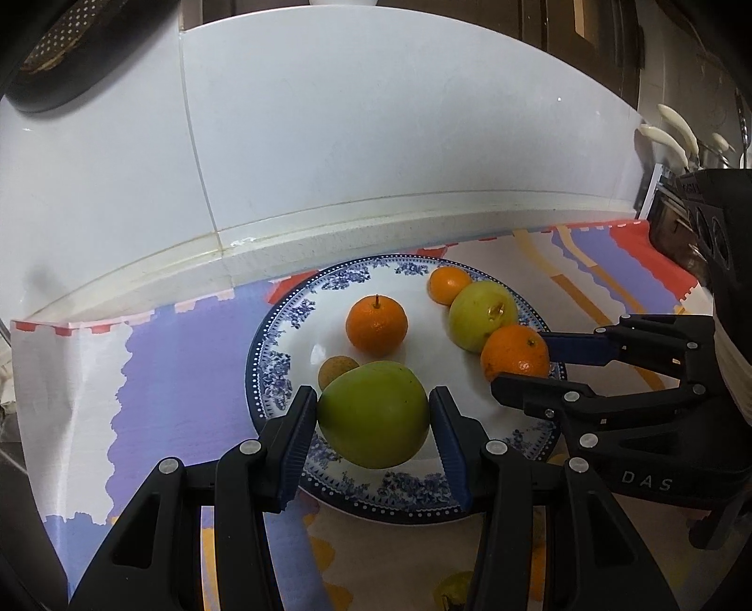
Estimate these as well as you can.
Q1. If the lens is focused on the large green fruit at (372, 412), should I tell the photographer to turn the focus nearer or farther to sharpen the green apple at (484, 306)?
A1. farther

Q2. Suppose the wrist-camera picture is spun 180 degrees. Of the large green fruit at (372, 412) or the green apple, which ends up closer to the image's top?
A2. the large green fruit

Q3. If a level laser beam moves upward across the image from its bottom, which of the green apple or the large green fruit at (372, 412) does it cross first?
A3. the large green fruit

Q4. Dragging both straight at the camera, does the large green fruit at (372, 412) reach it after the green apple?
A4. no

